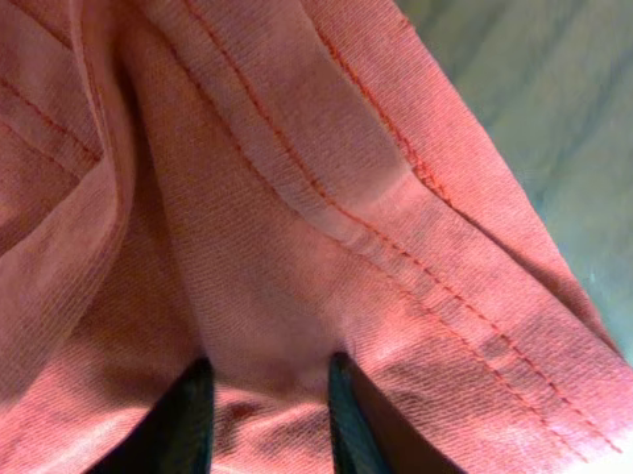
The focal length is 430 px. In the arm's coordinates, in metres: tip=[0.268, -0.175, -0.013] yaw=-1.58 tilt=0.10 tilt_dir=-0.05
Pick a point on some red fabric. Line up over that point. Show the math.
Red fabric: pixel (177, 179)
Going straight down, the gripper lands at: (268, 392)
Error right in the image ≈ -0.017 m
Error up in the image ≈ 0.047 m
Image right, in the arm's axes = (cos(yaw), sin(yaw)) = (cos(-1.58), sin(-1.58)) = (-0.009, -1.000)
Image up, in the arm's axes = (-sin(yaw), cos(yaw)) = (1.000, -0.009)
Move = error right · image right + error up · image up = -0.017 · (-0.009, -1.000) + 0.047 · (1.000, -0.009) = (0.047, 0.017) m
Goal = tip + move = (0.268, -0.175) + (0.047, 0.017) = (0.315, -0.158) m
Length of the move = √(0.047² + 0.017²) = 0.050 m
Lined up before moving (within 0.02 m)? 0.050 ≥ 0.02, so no
